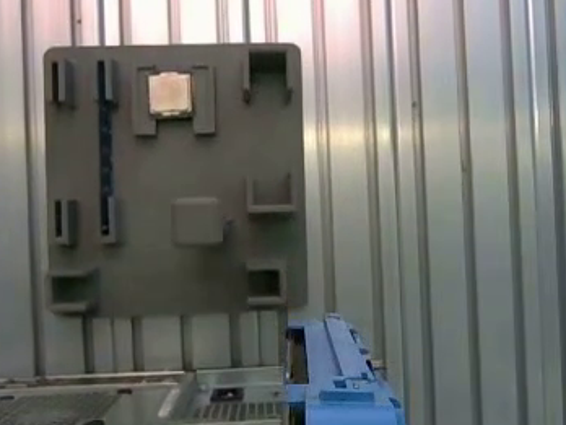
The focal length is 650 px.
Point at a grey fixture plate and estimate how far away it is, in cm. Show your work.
Position in the image: (176, 150)
Opposite edges: (173, 47), (177, 314)
Apparent size = sqrt((177 - 173)**2 + (314 - 47)**2) = 267 px
Actual size ~ 21.6 cm
Depth = focal length * actual size / apparent size = 650 * 21.6 / 267 = 52.6 cm
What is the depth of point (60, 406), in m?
0.414
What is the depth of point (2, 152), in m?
0.522
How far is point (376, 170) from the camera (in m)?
0.539
